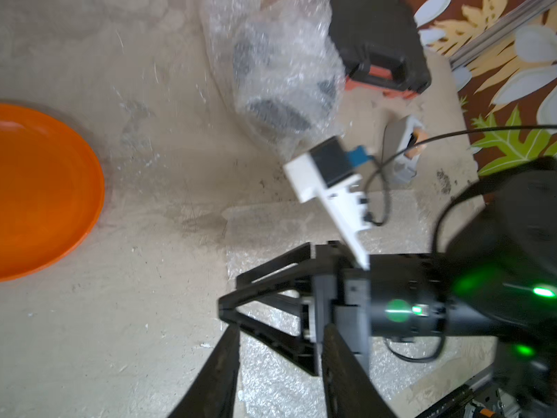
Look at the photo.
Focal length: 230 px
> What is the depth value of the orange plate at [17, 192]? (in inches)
8.6 in
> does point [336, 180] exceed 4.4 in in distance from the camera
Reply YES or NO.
YES
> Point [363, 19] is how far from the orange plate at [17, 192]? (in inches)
20.9 in
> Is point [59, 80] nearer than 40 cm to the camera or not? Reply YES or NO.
YES
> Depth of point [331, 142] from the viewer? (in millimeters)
167 mm
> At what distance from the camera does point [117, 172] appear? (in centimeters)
26.2 cm
